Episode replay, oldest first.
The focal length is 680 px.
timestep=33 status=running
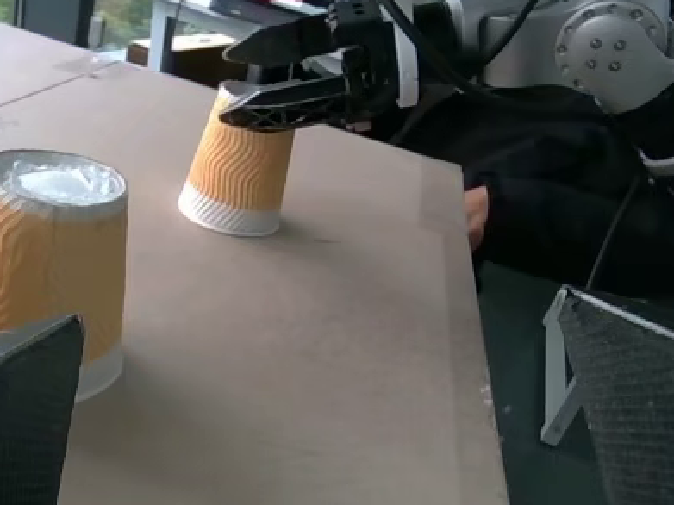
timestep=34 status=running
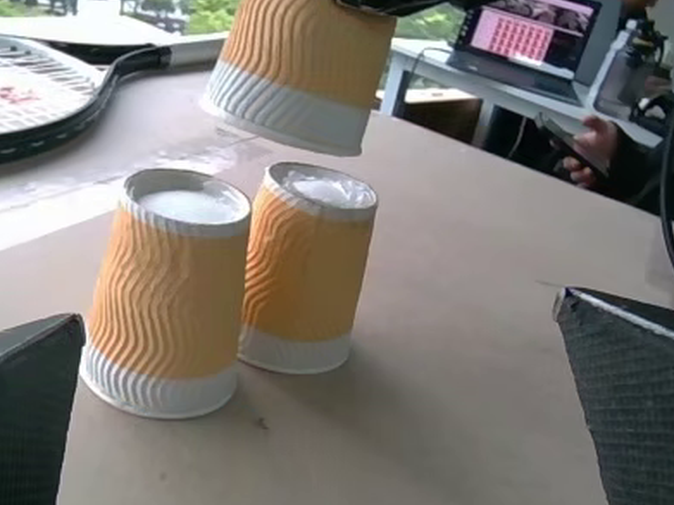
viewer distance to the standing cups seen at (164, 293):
25.0 cm
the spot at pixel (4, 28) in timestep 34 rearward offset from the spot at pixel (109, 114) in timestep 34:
9.0 cm
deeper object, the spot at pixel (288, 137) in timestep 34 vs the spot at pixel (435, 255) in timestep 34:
the spot at pixel (435, 255) in timestep 34
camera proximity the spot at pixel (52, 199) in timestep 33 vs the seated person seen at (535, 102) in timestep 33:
the spot at pixel (52, 199) in timestep 33
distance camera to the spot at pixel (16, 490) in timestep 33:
7.0 cm
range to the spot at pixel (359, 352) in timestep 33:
35.4 cm
